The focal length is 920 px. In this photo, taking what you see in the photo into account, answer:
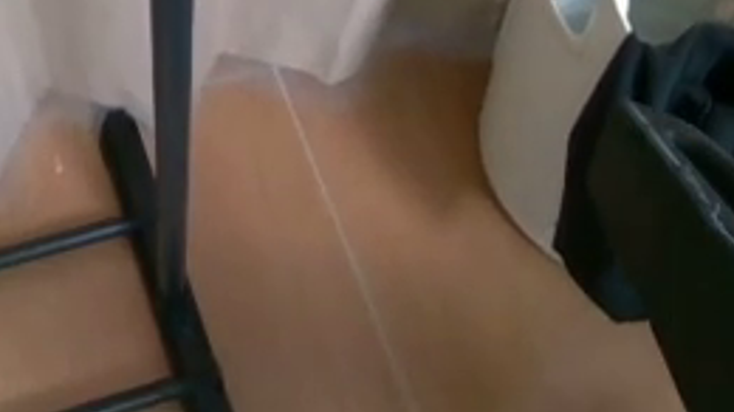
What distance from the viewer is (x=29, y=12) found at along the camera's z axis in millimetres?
764

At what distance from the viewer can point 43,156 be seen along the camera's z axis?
88.2 cm

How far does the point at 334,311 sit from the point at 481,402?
150 mm

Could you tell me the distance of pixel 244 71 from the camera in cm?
97.1

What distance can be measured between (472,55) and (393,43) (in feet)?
0.290

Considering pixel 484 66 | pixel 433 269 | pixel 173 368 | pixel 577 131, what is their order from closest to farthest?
pixel 577 131 → pixel 173 368 → pixel 433 269 → pixel 484 66

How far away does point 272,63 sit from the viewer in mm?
986

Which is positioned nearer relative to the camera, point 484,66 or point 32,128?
point 32,128

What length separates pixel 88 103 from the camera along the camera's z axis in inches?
34.75

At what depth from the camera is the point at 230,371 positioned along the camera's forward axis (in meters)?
0.827

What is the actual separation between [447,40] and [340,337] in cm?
35.3

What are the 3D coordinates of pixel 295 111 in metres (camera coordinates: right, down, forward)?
(-0.076, -0.099, 0.966)

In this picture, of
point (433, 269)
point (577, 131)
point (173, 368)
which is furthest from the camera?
point (433, 269)

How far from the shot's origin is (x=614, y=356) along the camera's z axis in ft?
2.970

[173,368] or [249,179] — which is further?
[249,179]

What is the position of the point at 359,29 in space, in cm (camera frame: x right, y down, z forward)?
(-0.8, -16.7, 88.5)

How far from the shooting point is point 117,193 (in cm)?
87.9

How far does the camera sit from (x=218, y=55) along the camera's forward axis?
941 mm

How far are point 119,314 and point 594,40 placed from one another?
46.4cm

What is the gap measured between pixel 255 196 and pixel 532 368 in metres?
0.300

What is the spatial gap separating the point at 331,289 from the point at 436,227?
0.125 metres

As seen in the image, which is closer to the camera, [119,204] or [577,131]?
[577,131]

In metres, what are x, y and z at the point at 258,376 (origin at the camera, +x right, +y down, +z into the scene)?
(-0.098, 0.151, 0.832)
